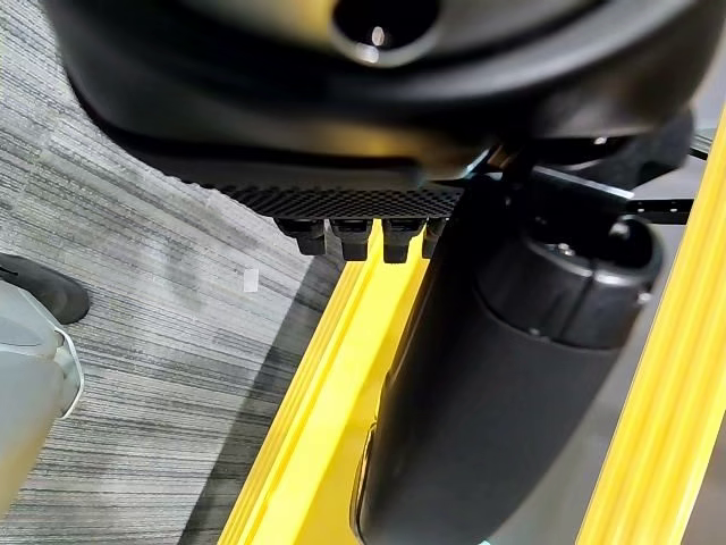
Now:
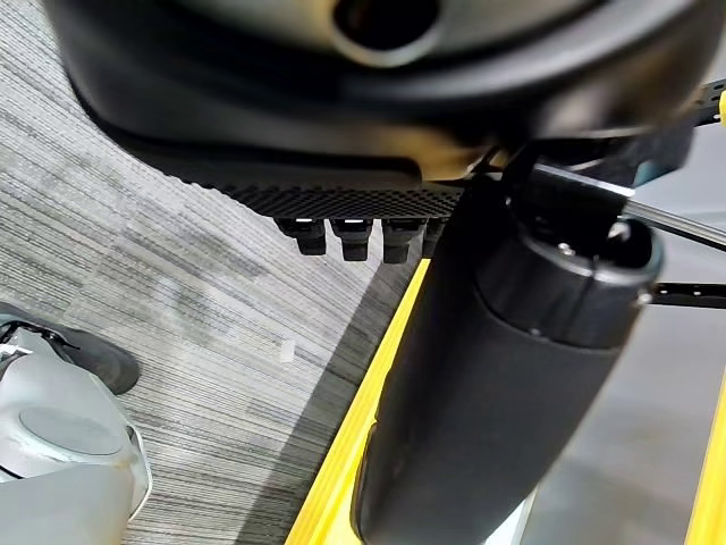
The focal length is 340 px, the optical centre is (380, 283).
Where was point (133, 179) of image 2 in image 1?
[51, 84]
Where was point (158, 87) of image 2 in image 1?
on the gripper
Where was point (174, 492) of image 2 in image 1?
[146, 418]
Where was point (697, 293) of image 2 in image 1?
[671, 205]
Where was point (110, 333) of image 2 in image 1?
[51, 259]
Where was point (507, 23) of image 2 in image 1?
on the gripper
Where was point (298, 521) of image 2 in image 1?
[269, 438]
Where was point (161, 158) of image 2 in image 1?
on the gripper
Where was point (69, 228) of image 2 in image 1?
out of view
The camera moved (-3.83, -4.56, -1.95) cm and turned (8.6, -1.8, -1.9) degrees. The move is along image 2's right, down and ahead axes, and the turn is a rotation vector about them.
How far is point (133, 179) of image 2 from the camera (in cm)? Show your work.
Same point in image 1: (51, 84)
Lens distortion: too large to triangulate
Depth ≈ 46.2 cm
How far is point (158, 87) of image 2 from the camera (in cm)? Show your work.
Same point in image 1: it moves with the camera, so can't triangulate
Depth ≈ 4.6 cm
